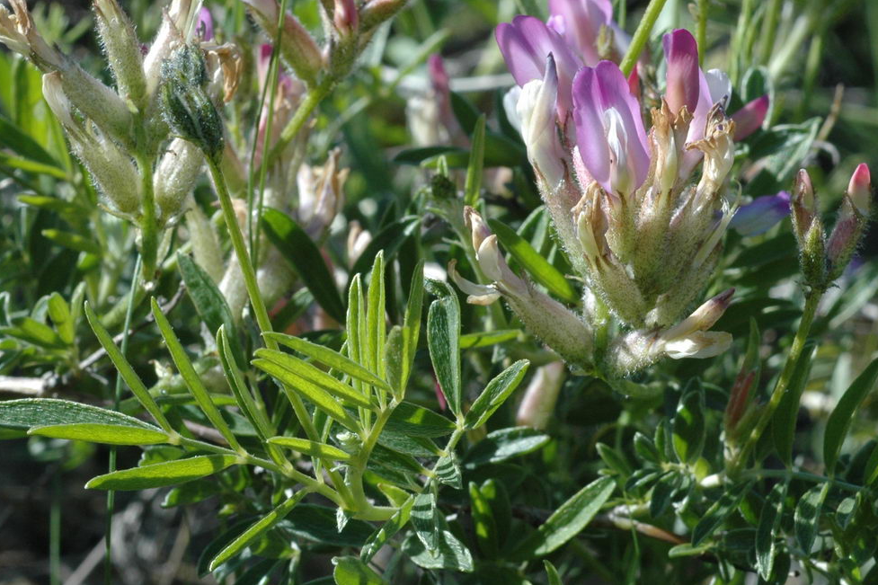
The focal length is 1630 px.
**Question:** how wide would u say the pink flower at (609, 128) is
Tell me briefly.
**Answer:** Somewhere near 0.7 centimetres.

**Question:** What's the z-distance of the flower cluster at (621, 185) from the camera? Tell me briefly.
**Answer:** That's 17.3 centimetres.

